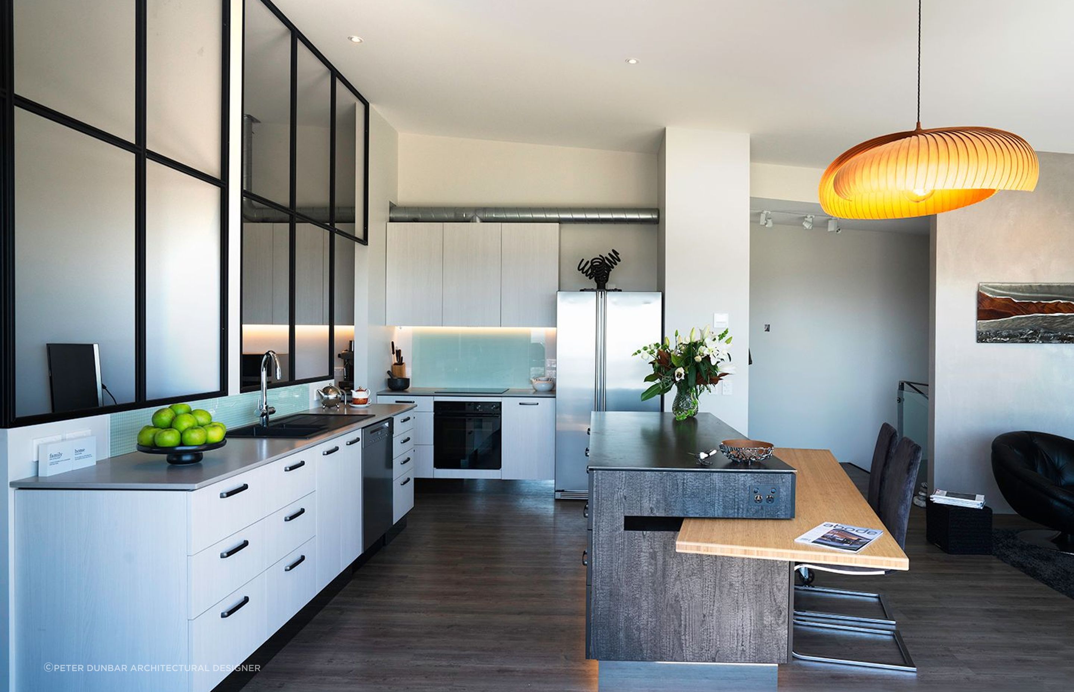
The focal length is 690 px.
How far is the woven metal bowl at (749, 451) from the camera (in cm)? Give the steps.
Opposite edges: (718, 448), (773, 453)
Actual size ≈ 22.1 cm
Apparent size = sqrt((773 - 718)^2 + (453 - 448)^2) = 55 px
Distance = focal length * actual size / apparent size = 690 * 22.1 / 55 = 277.3 cm
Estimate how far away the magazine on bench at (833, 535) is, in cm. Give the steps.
Opposite edges: (794, 542), (882, 532)
Actual size ≈ 30.4 cm
Apparent size = sqrt((882 - 794)^2 + (542 - 532)^2) = 89 px
Distance = focal length * actual size / apparent size = 690 * 30.4 / 89 = 235.7 cm
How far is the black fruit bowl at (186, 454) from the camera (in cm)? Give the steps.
Opposite edges: (136, 448), (226, 443)
Actual size ≈ 34.2 cm
Apparent size = sqrt((226 - 136)^2 + (448 - 443)^2) = 90 px
Distance = focal length * actual size / apparent size = 690 * 34.2 / 90 = 262.2 cm
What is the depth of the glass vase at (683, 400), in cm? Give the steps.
Opposite edges: (684, 384), (684, 420)
Actual size ≈ 21.6 cm
Apparent size = 420 - 384 = 36 px
Distance = focal length * actual size / apparent size = 690 * 21.6 / 36 = 414.0 cm
